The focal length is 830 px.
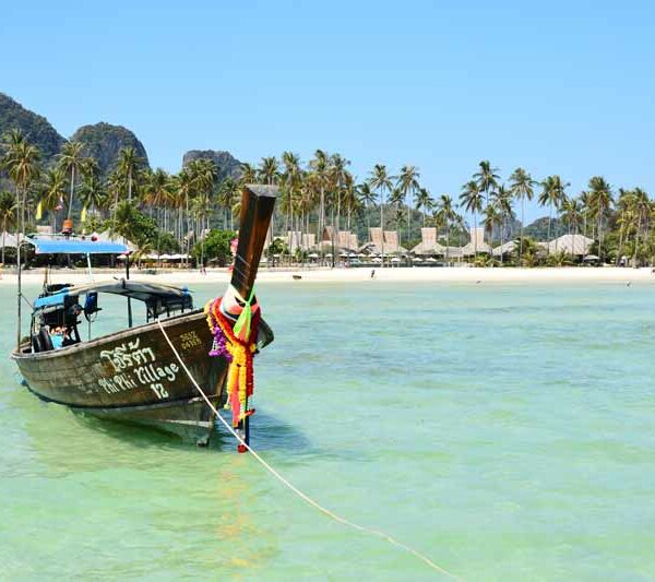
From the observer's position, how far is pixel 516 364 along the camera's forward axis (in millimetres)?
21281

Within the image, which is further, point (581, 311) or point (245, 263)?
point (581, 311)

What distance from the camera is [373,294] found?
189 feet

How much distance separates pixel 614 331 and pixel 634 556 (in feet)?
78.6

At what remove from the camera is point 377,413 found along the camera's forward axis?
14.6 m

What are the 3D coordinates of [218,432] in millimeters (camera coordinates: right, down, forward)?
(-1602, 2093, 12242)

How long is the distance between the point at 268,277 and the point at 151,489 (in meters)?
66.5

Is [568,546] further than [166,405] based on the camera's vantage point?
No

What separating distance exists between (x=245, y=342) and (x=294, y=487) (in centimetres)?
186

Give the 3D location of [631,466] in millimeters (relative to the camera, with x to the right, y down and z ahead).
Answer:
(3987, 2305, 10883)

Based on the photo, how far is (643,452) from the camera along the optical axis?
11.6 metres

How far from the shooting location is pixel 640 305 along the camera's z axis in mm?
46406

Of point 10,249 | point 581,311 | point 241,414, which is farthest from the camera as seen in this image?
point 10,249

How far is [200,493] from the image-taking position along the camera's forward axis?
9.57 metres

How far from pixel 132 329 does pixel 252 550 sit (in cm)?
367

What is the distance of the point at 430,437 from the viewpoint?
41.6 ft

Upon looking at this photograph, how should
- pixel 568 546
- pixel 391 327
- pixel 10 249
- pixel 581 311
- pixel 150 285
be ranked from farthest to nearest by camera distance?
pixel 10 249, pixel 581 311, pixel 391 327, pixel 150 285, pixel 568 546

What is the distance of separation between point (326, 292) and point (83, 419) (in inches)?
1834

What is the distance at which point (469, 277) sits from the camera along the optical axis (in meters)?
79.4

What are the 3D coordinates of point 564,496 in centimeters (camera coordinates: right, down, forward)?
(276, 238, 963)

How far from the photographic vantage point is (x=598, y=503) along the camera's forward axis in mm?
9328

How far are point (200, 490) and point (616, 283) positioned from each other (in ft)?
230
